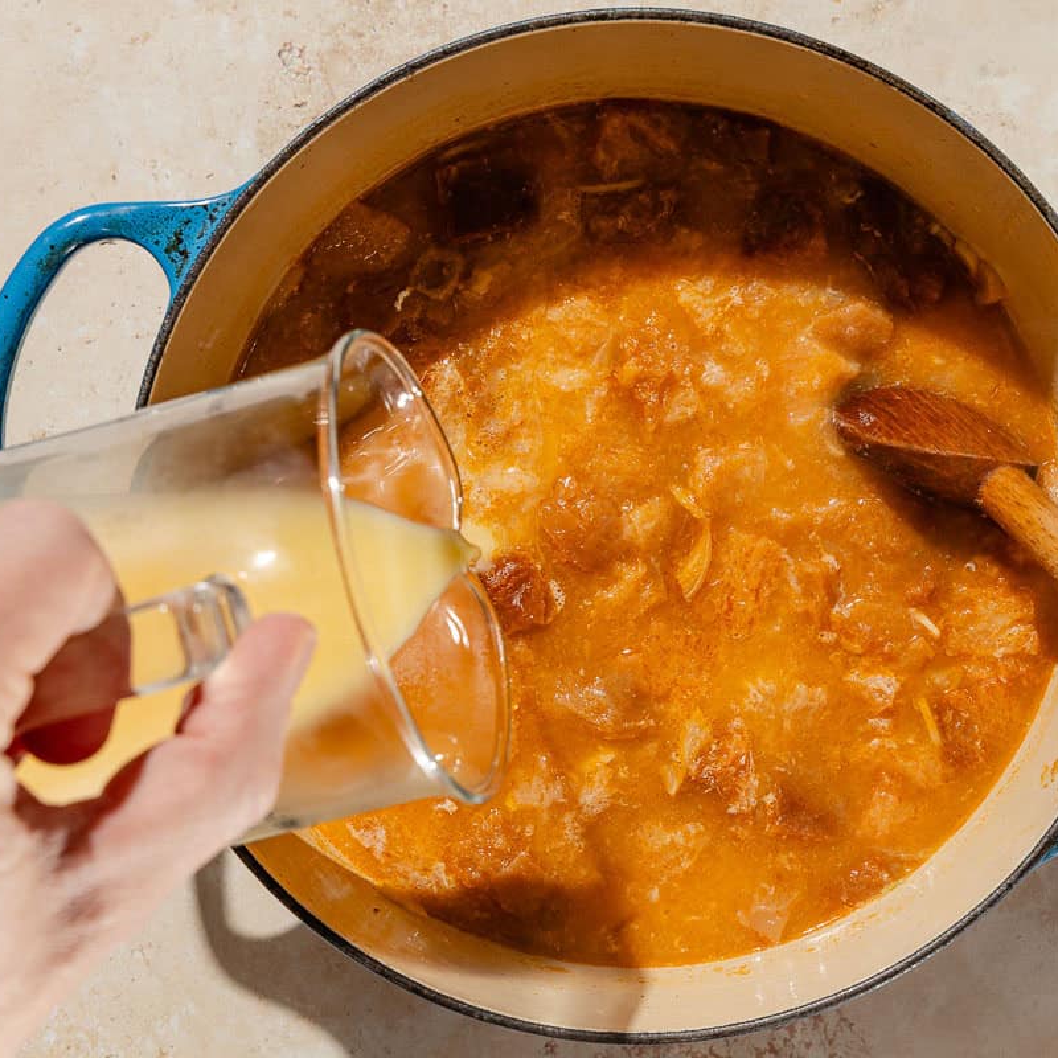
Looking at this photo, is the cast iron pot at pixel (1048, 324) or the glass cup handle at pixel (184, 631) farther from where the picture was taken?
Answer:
The cast iron pot is farther.
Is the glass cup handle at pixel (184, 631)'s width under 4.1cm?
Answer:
Yes.
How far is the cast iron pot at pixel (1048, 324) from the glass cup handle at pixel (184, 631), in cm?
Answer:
I get 26.2cm.
